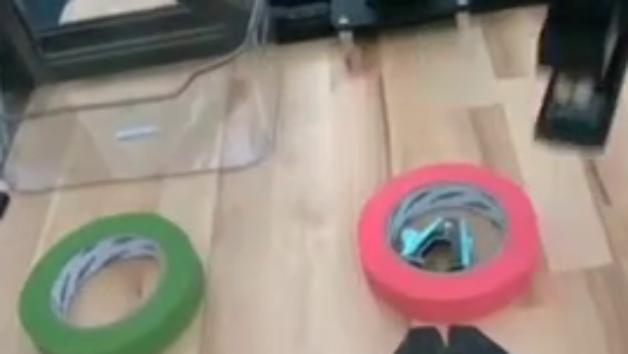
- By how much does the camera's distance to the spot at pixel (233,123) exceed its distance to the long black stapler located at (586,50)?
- Roughly 33.6 cm
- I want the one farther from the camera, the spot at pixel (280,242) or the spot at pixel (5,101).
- The spot at pixel (5,101)
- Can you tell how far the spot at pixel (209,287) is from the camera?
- Roughly 53.2 cm
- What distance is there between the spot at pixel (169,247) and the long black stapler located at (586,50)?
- Roughly 32.2 cm
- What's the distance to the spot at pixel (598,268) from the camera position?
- Roughly 47.5 cm
